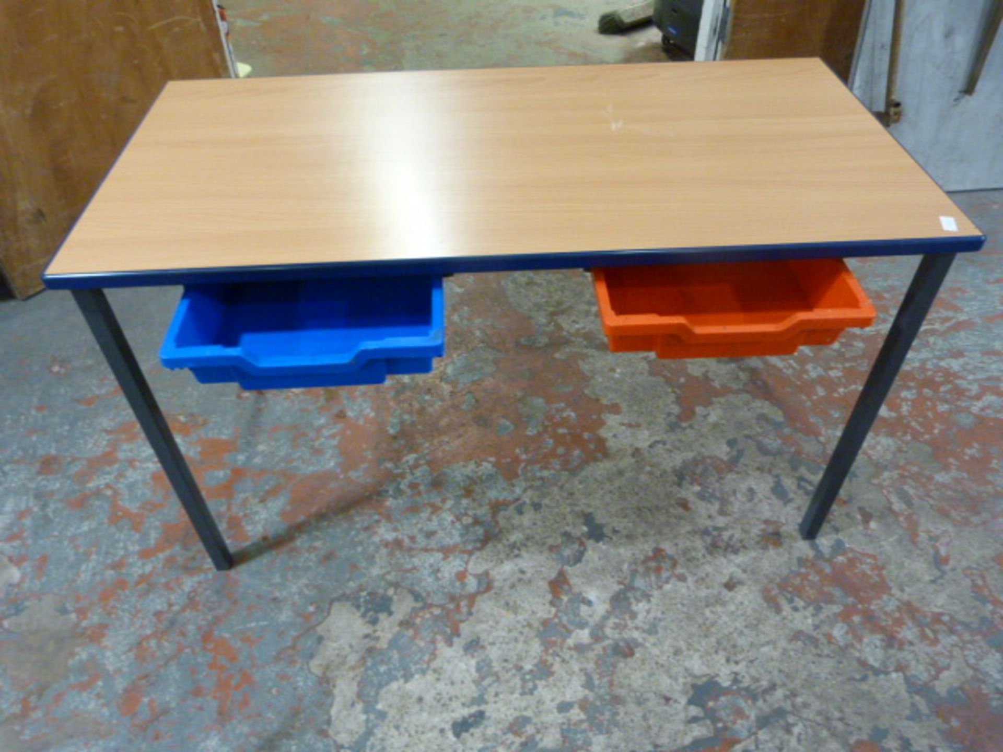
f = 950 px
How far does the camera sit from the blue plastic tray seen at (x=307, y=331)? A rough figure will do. approx. 1146 millimeters
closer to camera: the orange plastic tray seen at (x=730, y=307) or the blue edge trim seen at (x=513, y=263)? the blue edge trim
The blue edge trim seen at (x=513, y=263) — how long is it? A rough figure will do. approx. 982 millimeters
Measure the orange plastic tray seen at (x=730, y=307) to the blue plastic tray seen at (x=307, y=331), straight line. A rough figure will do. approx. 521 millimeters
